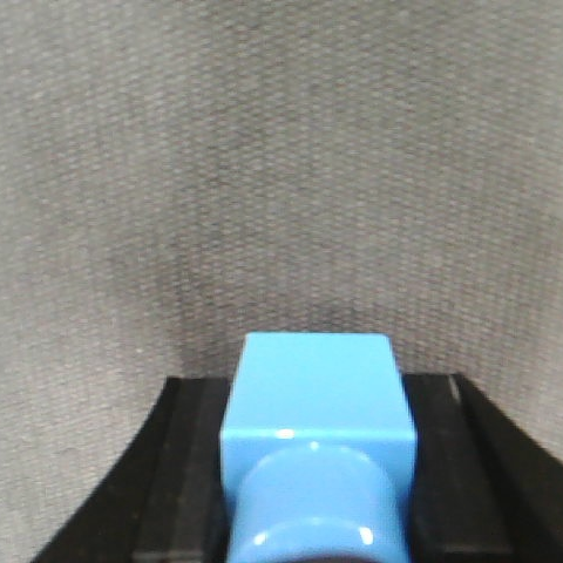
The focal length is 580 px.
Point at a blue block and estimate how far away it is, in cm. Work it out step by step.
Position in the image: (319, 439)
Endpoints: (221, 448), (414, 448)
Apparent size = 414 - 221 = 193 px
Physical size ≈ 2.9 cm
Depth = focal length · physical size / apparent size = 580 · 2.9 / 193 = 8.7 cm
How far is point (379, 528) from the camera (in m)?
0.072
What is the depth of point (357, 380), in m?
0.099
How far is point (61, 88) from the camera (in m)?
0.128
